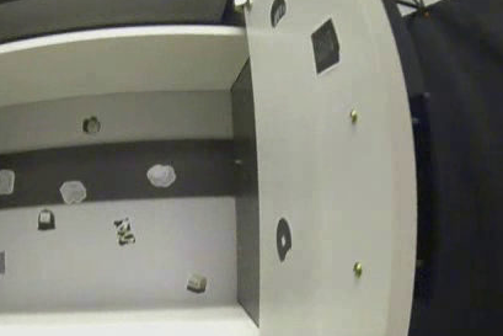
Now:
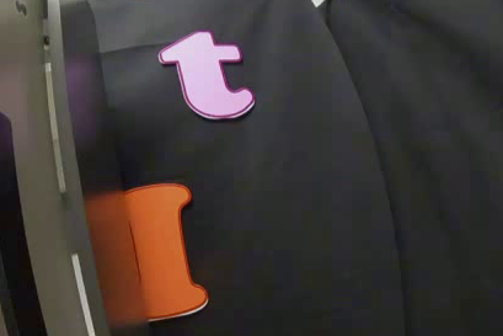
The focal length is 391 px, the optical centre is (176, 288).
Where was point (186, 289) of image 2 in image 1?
hidden
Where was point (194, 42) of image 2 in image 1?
hidden
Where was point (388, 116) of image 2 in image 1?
[450, 129]
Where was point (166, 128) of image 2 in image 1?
hidden
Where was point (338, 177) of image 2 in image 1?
hidden
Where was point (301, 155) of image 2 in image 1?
hidden
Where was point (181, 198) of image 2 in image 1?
hidden
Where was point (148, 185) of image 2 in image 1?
hidden
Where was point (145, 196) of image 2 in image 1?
hidden
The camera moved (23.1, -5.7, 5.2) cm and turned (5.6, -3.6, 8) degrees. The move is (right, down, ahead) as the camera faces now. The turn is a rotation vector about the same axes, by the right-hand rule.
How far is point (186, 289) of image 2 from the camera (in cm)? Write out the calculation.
Match in image 1: hidden, so can't triangulate
Depth by eye ≈ 85.7 cm
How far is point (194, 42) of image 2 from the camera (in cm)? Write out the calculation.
Match in image 1: hidden, so can't triangulate
Depth by eye ≈ 77.8 cm
